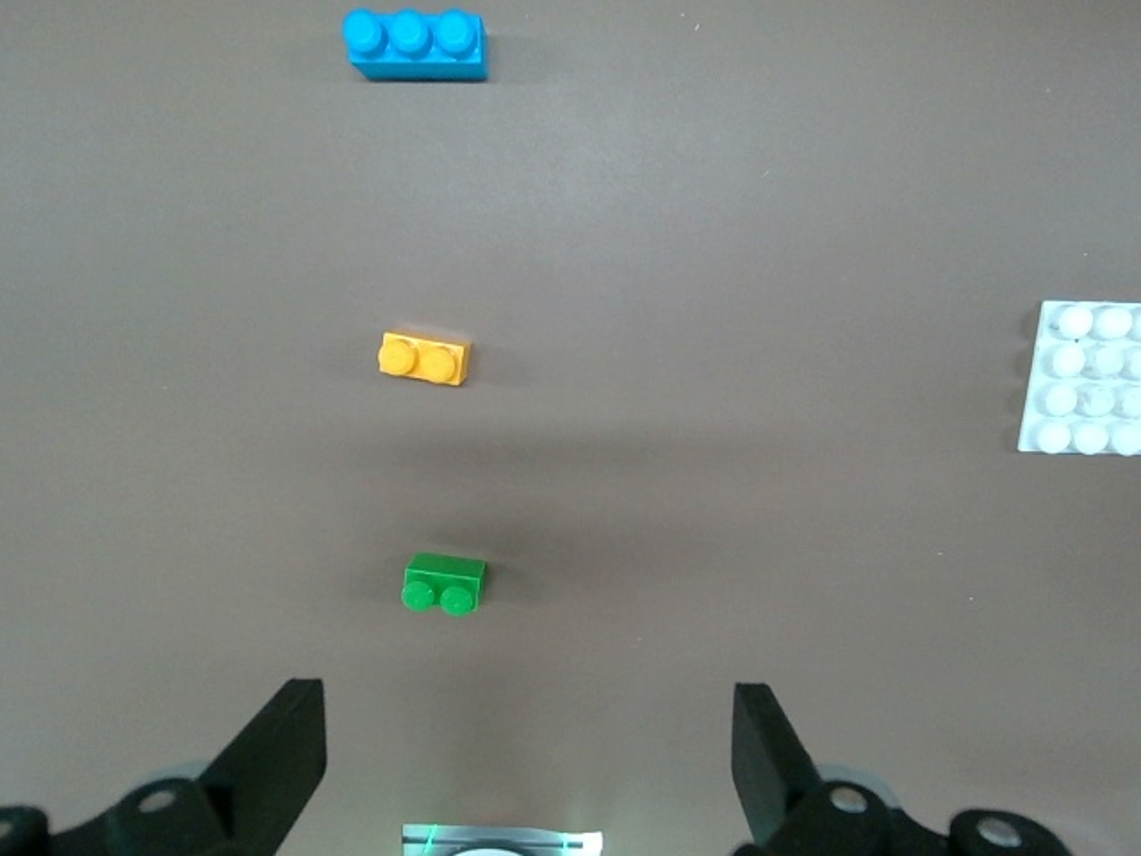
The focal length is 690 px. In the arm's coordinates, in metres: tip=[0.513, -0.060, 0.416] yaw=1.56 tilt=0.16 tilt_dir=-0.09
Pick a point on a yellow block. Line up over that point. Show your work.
Yellow block: at (437, 361)
Where the gripper would land: (569, 383)
Gap right in the picture: about -0.100 m
Gap up in the picture: about 0.027 m
Picture right, in the arm's axes = (cos(yaw), sin(yaw)) = (cos(1.56), sin(1.56)) = (0.011, 1.000)
Picture up, in the arm's axes = (-sin(yaw), cos(yaw)) = (-1.000, 0.011)
Move = gap right * picture right + gap up * picture up = -0.100 * (0.011, 1.000) + 0.027 * (-1.000, 0.011) = (-0.028, -0.100) m
New position = tip + move = (0.513, -0.060) + (-0.028, -0.100) = (0.485, -0.160) m
Distance to move = sqrt((-0.028)^2 + (-0.100)^2) = 0.104 m
Lined up before moving (within 0.02 m)? 0.104 >= 0.02, so no
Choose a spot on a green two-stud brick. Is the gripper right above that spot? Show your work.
Green two-stud brick: at (450, 580)
Where the gripper would land: (569, 383)
Gap right in the picture: about -0.102 m
Gap up in the picture: about -0.157 m
Picture right, in the arm's axes = (cos(yaw), sin(yaw)) = (cos(1.56), sin(1.56)) = (0.011, 1.000)
Picture up, in the arm's axes = (-sin(yaw), cos(yaw)) = (-1.000, 0.011)
Move = gap right * picture right + gap up * picture up = -0.102 * (0.011, 1.000) + (-0.157) * (-1.000, 0.011) = (0.156, -0.104) m
New position = tip + move = (0.513, -0.060) + (0.156, -0.104) = (0.669, -0.164) m
Distance to move = sqrt(0.156^2 + (-0.104)^2) = 0.187 m
Lined up (within 0.02 m)? 0.187 >= 0.02, so no
